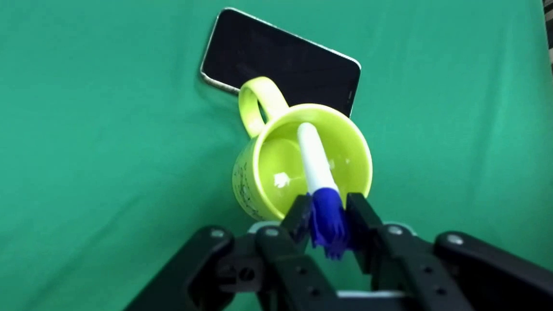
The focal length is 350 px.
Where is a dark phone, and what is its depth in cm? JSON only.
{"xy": [254, 49], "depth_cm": 32.6}
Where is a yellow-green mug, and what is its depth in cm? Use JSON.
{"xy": [269, 182], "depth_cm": 25.8}
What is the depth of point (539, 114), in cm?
41.3
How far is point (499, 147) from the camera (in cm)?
39.3
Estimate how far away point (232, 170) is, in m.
0.32
